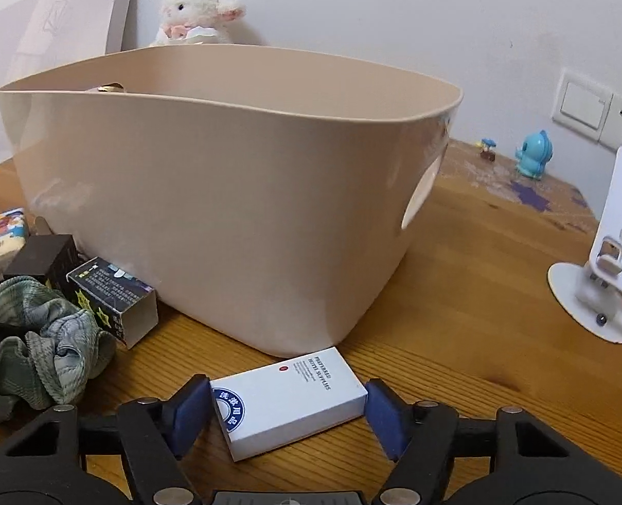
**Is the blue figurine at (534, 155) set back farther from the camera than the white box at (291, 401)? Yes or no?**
yes

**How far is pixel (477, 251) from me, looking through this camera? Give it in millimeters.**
Maybe 282 millimeters.

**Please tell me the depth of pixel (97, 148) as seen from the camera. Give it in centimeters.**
About 14.0 centimeters from the camera.

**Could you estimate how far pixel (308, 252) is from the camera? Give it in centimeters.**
Roughly 12.9 centimeters from the viewpoint.

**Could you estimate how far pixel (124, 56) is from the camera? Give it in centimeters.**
29.3 centimeters, roughly.

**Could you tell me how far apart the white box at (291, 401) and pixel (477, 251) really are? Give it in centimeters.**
Somewhere around 21.3 centimeters.

